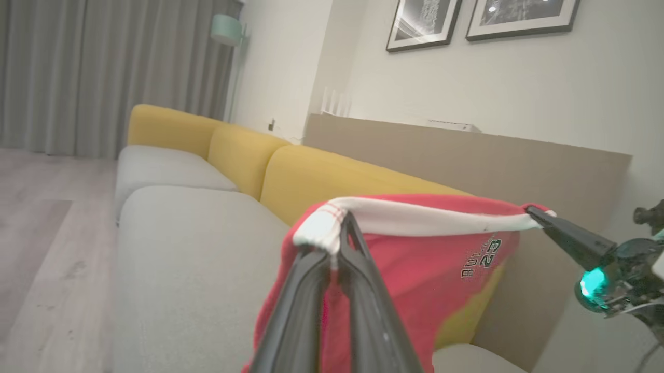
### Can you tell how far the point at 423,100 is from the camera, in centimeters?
About 134.2 cm.

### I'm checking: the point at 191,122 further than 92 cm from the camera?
Yes

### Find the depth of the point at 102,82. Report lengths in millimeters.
Around 2399 mm.

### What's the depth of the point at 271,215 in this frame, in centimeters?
Maybe 112.6 cm.

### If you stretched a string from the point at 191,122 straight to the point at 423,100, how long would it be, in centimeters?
192.7 cm or so.

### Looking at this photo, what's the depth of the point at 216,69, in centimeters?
Estimated at 300.9 cm.

